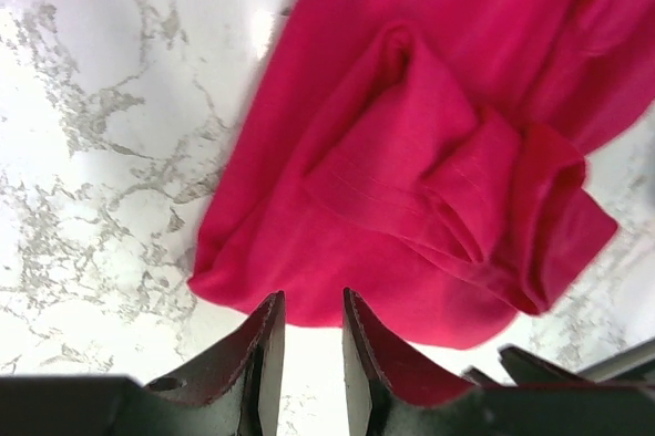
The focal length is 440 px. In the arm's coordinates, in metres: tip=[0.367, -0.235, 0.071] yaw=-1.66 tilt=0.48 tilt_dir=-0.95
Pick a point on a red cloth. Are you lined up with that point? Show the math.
Red cloth: at (427, 116)
Going straight down, the gripper lands at: (276, 240)
Error right in the image ≈ 0.054 m
Error up in the image ≈ 0.051 m
Image right, in the arm's axes = (cos(yaw), sin(yaw)) = (cos(-1.66), sin(-1.66)) = (-0.089, -0.996)
Image up, in the arm's axes = (-sin(yaw), cos(yaw)) = (0.996, -0.089)
Move = error right × image right + error up × image up = 0.054 × (-0.089, -0.996) + 0.051 × (0.996, -0.089) = (0.046, -0.058) m
Target = tip + move = (0.367, -0.235) + (0.046, -0.058) = (0.413, -0.293) m
Distance to move = √(0.046² + (-0.058)²) = 0.074 m
Lined up (within 0.02 m)? 0.074 ≥ 0.02, so no
